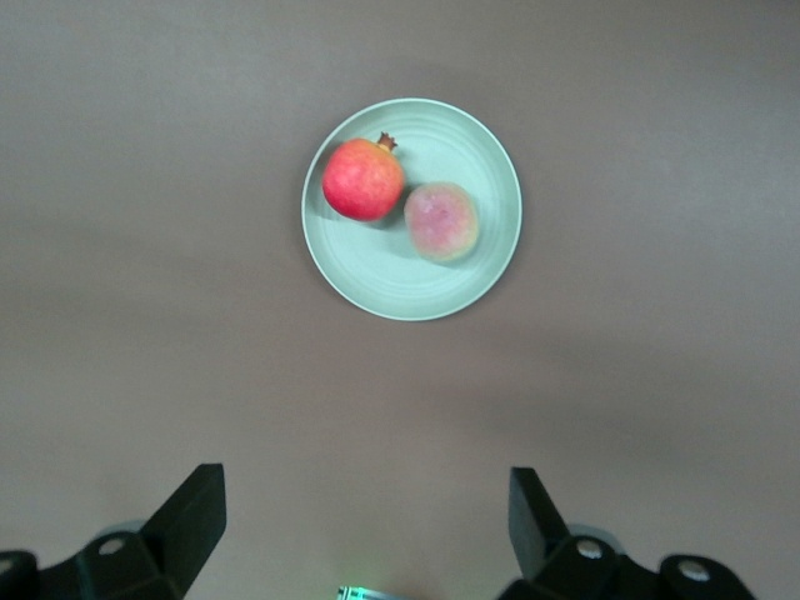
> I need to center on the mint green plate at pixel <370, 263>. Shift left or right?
Left.
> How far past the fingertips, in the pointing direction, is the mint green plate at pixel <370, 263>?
37.3 centimetres.
